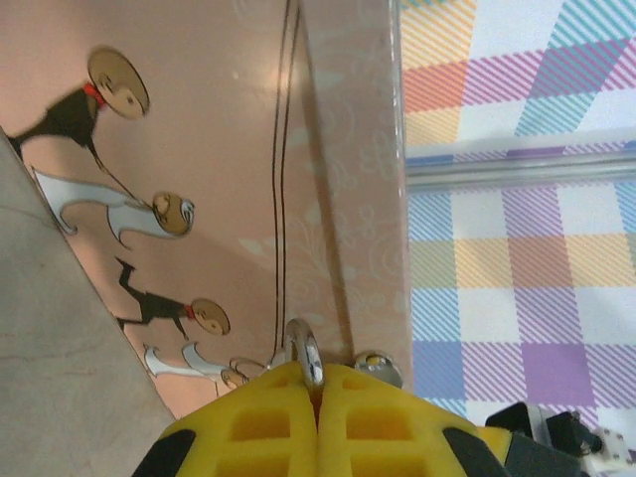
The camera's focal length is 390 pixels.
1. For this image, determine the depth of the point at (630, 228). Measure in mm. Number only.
626
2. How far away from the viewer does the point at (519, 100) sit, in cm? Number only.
54.9
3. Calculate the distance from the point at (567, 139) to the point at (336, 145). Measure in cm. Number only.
70.7
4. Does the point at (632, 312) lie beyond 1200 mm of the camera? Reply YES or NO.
NO
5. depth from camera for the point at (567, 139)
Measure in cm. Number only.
62.6
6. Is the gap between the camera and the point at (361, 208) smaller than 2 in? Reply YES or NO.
NO
